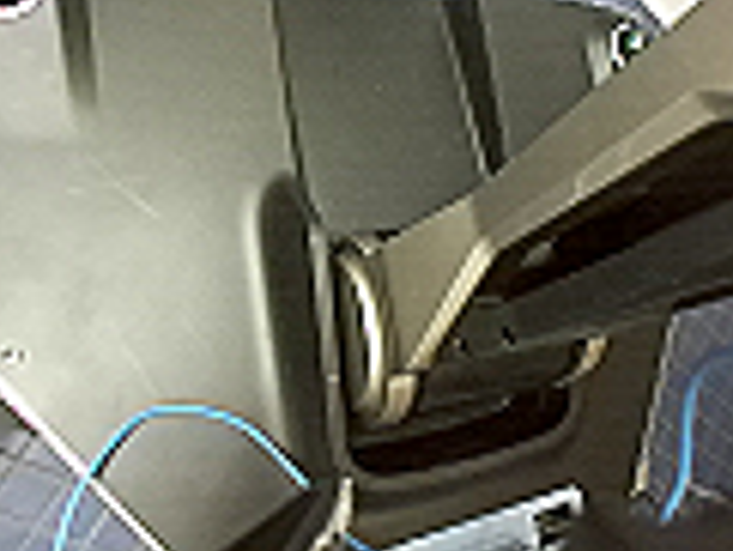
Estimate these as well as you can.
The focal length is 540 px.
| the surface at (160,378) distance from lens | 34.9 cm |
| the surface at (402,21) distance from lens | 50.9 cm |
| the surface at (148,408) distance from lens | 34.2 cm |
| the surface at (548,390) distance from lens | 44.6 cm |
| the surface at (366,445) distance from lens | 41.6 cm |
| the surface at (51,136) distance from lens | 35.3 cm |
